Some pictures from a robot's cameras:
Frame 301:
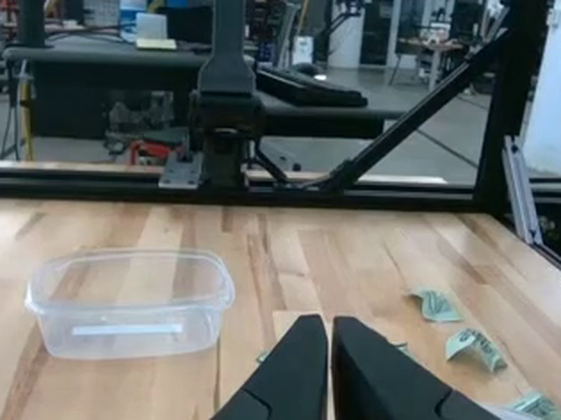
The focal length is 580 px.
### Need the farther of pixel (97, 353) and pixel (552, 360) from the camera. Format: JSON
{"answer": "pixel (552, 360)"}

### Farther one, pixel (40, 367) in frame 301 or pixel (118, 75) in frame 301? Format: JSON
{"answer": "pixel (118, 75) in frame 301"}

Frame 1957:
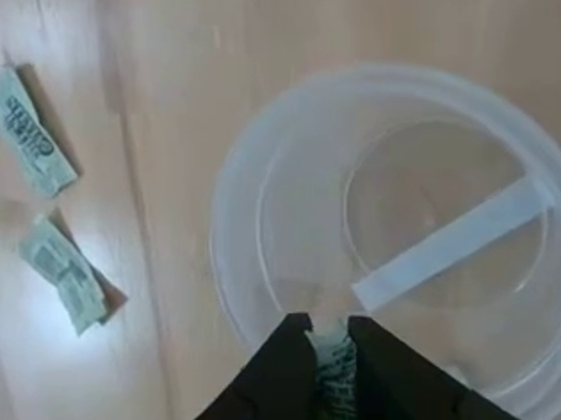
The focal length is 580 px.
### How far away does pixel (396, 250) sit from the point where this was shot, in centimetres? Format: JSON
{"answer_cm": 21}

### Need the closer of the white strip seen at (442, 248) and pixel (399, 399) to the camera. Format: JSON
{"answer": "pixel (399, 399)"}

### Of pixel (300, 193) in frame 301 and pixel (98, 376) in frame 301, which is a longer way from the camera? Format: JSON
{"answer": "pixel (300, 193) in frame 301"}

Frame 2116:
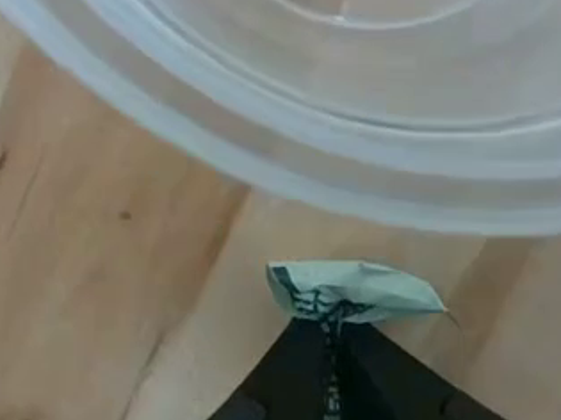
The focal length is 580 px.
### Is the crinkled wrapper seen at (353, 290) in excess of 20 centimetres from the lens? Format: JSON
{"answer": false}

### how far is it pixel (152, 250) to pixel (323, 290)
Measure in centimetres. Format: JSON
{"answer_cm": 3}

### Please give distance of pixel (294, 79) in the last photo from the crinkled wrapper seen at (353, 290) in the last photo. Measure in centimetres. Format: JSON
{"answer_cm": 4}

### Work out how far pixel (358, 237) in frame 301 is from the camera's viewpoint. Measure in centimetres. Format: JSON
{"answer_cm": 63}

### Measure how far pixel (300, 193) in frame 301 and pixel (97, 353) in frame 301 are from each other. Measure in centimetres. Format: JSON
{"answer_cm": 40}

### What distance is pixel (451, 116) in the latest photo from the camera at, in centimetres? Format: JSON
{"answer_cm": 11}

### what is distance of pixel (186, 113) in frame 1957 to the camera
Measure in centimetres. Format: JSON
{"answer_cm": 24}

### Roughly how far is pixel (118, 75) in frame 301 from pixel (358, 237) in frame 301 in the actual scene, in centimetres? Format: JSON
{"answer_cm": 60}

